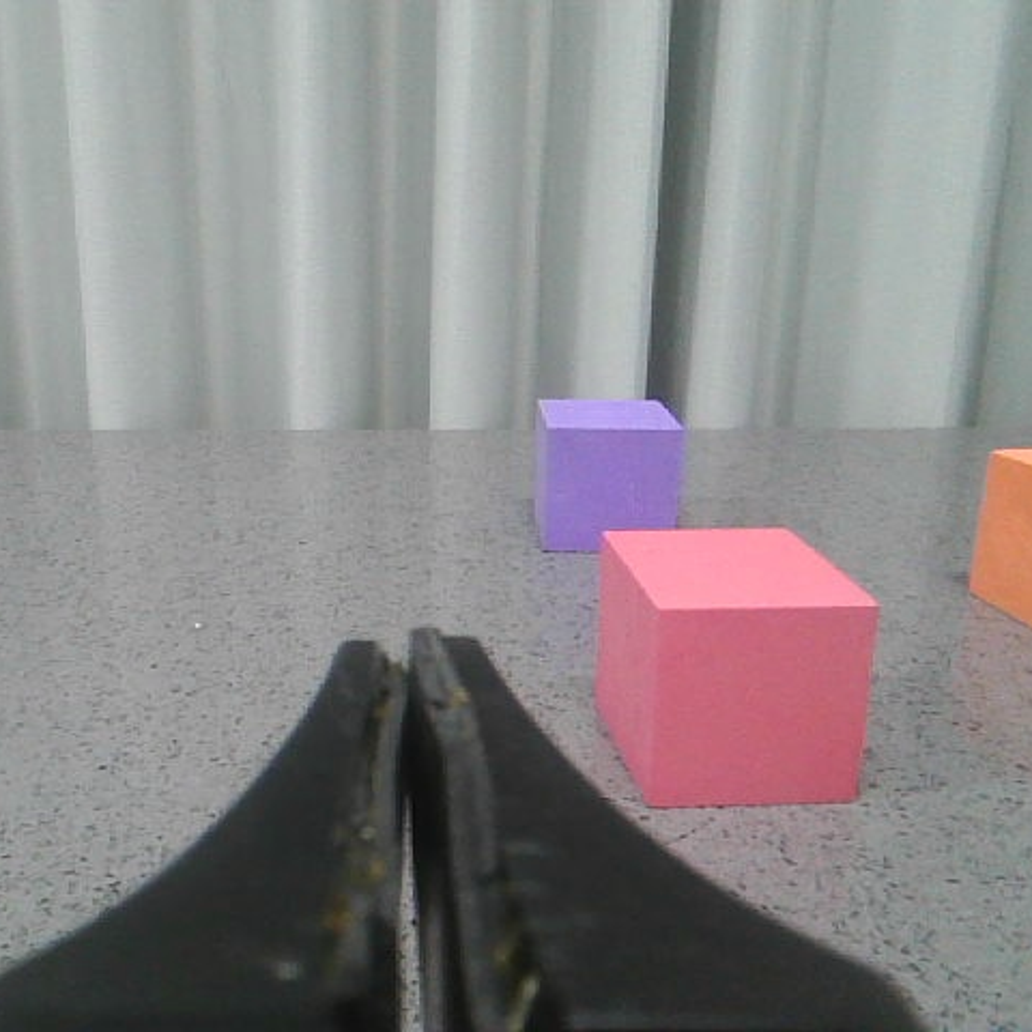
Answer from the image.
Someone says the red-pink cube at pixel (734, 635) is nearer to the camera than the purple cube at pixel (609, 456). Are they right?
Yes
Is the sign of range_to(the red-pink cube at pixel (734, 635)) minus range_to(the purple cube at pixel (609, 456)) positive or negative?
Negative
Someone meant to say 'the right one' of the orange cube at pixel (1030, 568) and the purple cube at pixel (609, 456), as the camera sees them, but said 'the left one' by mistake. Which did they intend, the purple cube at pixel (609, 456) or the orange cube at pixel (1030, 568)?
The orange cube
When the wrist drifts left in the image from above the orange cube at pixel (1030, 568), is it going toward or away from the purple cube at pixel (609, 456)?
Toward
